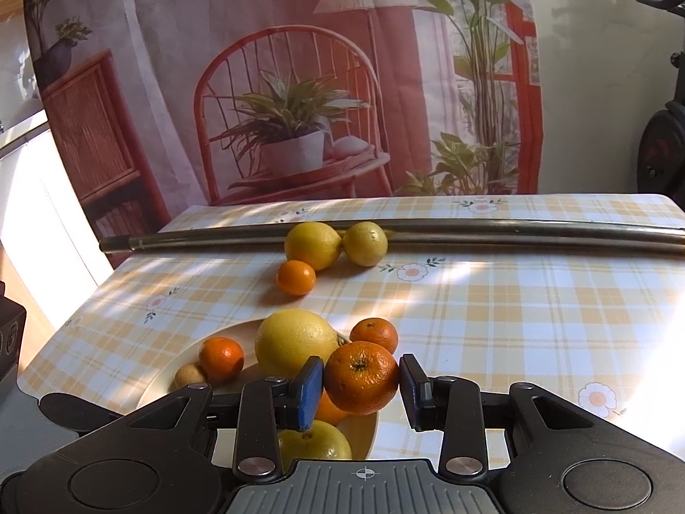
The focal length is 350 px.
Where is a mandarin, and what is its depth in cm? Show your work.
Location: (362, 377)
Edges: (361, 341), (361, 416)
Apparent span = 416 - 341 = 75 px
Real span ≈ 3.0 cm
Distance from the camera = focal length · real span / apparent span = 350 · 3.0 / 75 = 14.0 cm
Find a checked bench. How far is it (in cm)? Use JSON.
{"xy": [519, 319], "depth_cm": 27.9}
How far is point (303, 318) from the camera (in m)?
0.249
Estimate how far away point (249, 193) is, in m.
0.753
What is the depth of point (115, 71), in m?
0.493
